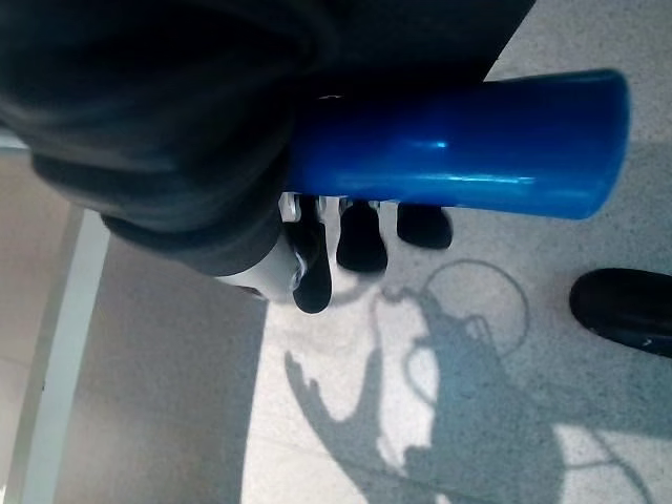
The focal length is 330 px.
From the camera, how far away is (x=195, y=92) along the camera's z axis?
4.6cm

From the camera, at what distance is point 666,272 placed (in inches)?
12.72

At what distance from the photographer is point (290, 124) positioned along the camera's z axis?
0.227 feet

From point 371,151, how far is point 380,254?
0.052m

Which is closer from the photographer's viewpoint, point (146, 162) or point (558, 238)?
point (146, 162)

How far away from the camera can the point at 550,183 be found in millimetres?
75

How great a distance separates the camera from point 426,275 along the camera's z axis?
1.296ft

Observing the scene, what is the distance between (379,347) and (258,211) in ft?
1.167

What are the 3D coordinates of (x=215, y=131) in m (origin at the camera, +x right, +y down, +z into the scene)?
(-0.017, -0.022, 0.054)

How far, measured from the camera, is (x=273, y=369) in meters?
0.440

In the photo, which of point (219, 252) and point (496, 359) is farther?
point (496, 359)

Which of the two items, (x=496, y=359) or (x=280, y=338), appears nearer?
(x=496, y=359)

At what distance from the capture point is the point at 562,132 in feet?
0.236

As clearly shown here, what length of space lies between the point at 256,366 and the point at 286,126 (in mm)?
422

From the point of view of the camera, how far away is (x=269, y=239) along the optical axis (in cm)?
8.7

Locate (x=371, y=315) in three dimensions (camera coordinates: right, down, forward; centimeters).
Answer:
(6.3, 5.9, 41.0)
